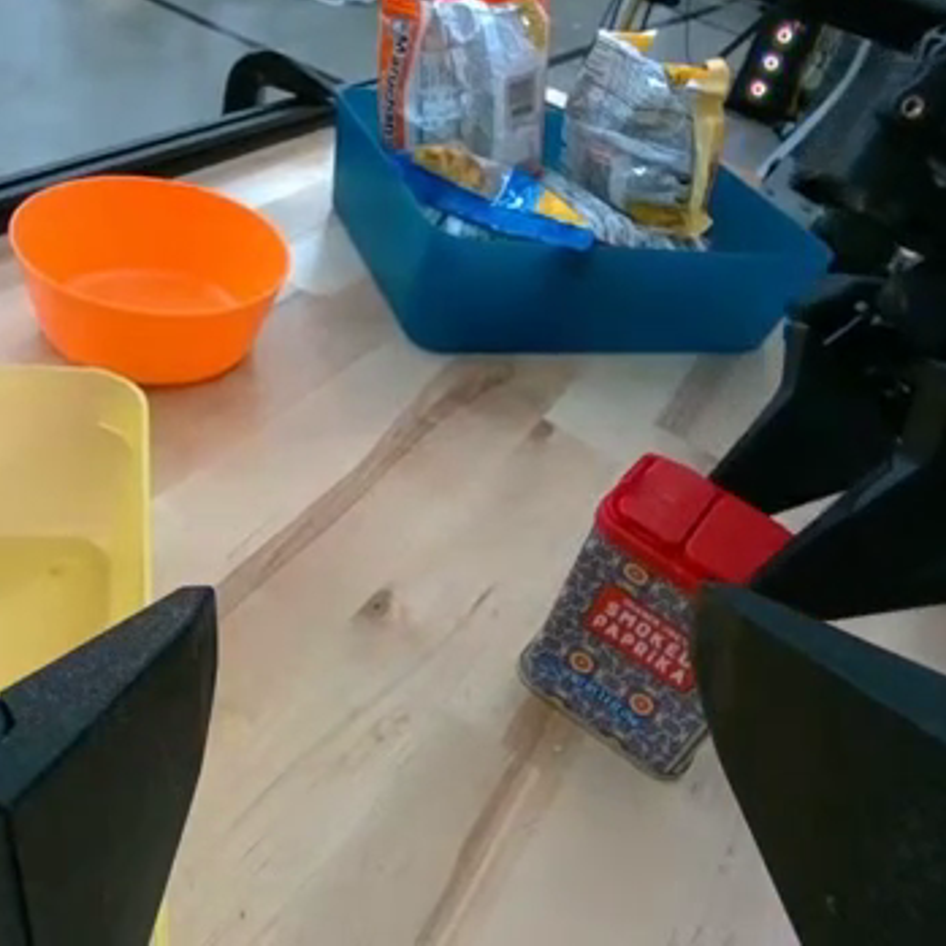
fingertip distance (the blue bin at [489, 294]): 33.9 centimeters
